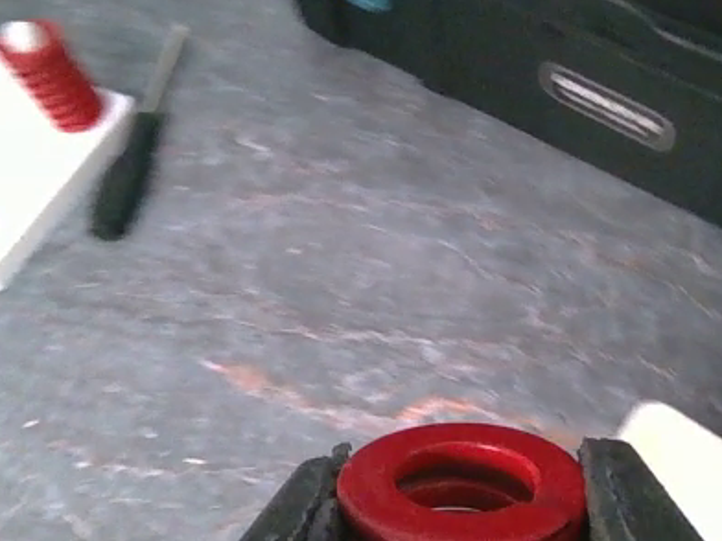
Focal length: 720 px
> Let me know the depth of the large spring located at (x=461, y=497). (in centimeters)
It's about 9.8 centimeters away.
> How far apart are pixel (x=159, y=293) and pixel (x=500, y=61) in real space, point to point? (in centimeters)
Close to 18.9 centimeters.
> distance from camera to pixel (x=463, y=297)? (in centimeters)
Pixel (x=463, y=297) sits about 31.8 centimeters away.
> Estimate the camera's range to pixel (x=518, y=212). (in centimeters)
Maybe 33.4 centimeters.
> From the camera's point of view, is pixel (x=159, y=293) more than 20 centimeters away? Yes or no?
yes
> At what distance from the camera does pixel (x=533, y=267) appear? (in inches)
12.6 inches, roughly.
